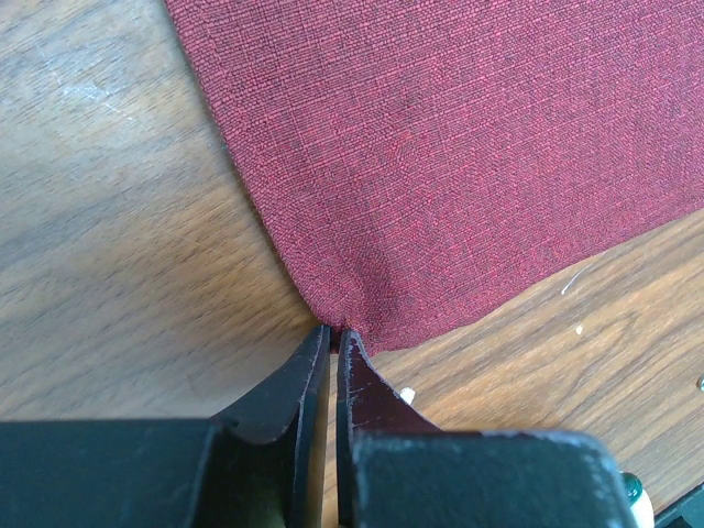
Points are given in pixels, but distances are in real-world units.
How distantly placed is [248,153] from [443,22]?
7.0 cm

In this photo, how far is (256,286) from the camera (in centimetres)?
14.0

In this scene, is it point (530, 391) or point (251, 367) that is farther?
point (530, 391)

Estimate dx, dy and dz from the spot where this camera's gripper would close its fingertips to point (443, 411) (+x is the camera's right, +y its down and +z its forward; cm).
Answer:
(4.5, 3.9, 4.0)

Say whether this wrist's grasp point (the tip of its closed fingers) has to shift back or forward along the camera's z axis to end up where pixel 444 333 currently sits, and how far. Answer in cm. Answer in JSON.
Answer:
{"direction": "forward", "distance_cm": 2.4}

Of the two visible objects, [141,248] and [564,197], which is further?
[564,197]

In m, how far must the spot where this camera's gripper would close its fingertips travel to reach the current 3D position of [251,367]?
0.03

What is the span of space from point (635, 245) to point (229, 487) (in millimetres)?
206

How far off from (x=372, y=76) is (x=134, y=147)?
70 mm

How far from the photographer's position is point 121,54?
0.11 meters

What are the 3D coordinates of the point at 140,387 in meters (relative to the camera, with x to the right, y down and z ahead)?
(-0.072, 0.040, 0.140)

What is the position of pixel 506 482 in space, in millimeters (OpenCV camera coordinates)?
(11, 16, 31)

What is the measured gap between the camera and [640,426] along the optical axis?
24.4cm

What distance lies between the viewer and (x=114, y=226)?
120mm

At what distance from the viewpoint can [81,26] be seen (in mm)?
102

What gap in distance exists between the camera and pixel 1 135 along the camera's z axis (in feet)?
0.34

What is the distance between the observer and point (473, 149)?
0.14m

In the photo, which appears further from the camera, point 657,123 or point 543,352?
point 543,352

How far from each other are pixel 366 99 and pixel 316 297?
0.07 m

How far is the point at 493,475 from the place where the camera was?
31 millimetres

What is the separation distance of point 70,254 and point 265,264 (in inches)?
2.14

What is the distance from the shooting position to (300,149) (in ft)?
0.41

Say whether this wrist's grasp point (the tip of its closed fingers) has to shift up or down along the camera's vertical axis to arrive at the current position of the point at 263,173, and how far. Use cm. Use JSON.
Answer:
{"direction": "up", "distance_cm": 5.2}

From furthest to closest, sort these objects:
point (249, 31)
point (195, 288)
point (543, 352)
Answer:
point (543, 352)
point (195, 288)
point (249, 31)

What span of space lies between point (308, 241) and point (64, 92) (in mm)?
74

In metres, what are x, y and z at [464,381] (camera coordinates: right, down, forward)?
(0.046, 0.049, 0.186)

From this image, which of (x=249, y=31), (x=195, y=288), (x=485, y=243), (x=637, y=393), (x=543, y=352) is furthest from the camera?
(x=637, y=393)
